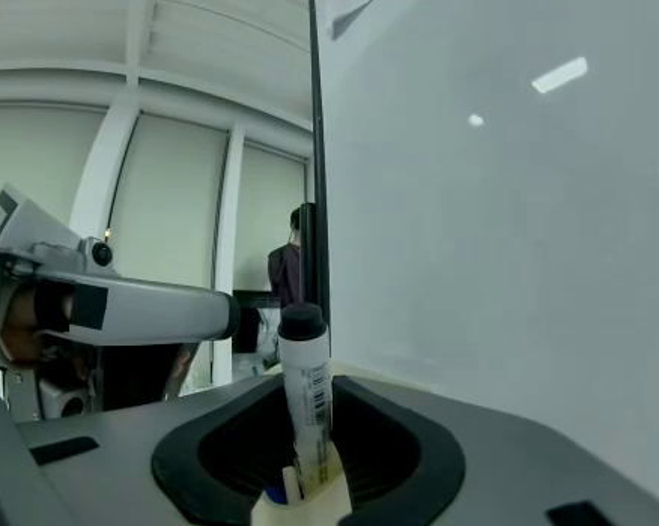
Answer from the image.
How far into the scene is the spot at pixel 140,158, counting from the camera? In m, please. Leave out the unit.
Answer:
1.009
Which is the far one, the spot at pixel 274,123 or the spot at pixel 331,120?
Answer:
spot at pixel 274,123
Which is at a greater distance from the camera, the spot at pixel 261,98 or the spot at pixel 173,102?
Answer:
spot at pixel 261,98
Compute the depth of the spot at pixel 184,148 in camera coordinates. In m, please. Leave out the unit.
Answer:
1.154
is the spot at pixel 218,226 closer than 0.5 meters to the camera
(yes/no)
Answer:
no
